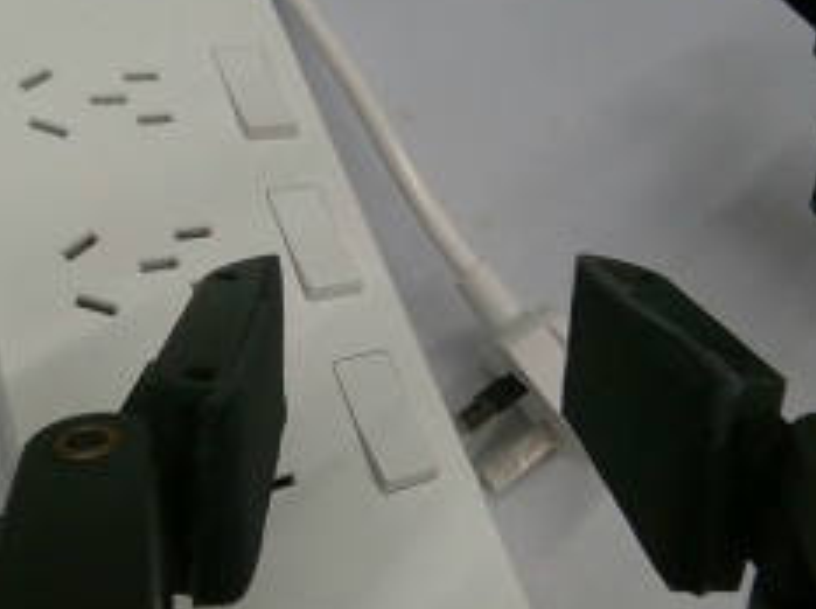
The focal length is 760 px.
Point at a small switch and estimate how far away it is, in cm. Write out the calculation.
Location: (393, 439)
Edge pixels: (362, 356), (411, 483)
Apparent size = sqrt((411 - 362)**2 + (483 - 356)**2) = 136 px
True size ~ 2.9 cm
Distance from the camera = focal length * true size / apparent size = 760 * 2.9 / 136 = 16.2 cm
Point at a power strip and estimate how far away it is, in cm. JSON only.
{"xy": [141, 148], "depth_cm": 16.9}
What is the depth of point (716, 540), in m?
0.079
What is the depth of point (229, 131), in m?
0.179
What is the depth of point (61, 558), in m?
0.058
